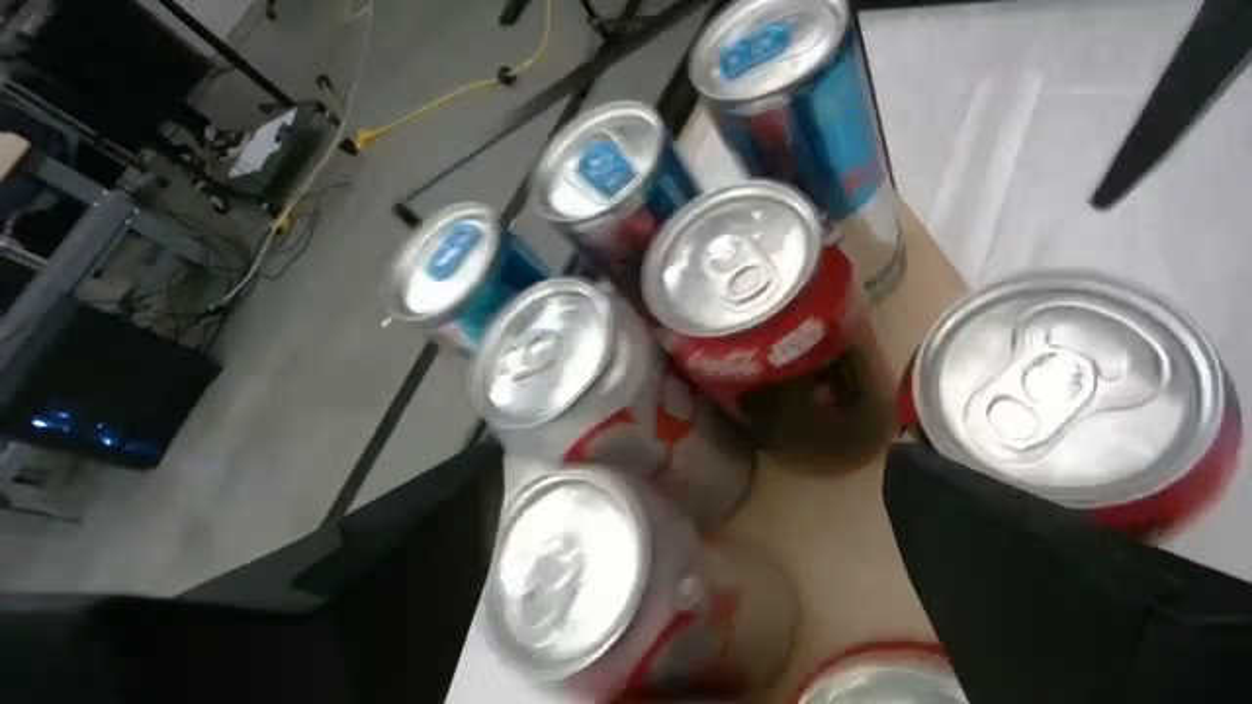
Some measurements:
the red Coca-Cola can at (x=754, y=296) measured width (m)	0.054
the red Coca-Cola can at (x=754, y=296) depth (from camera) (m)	0.172
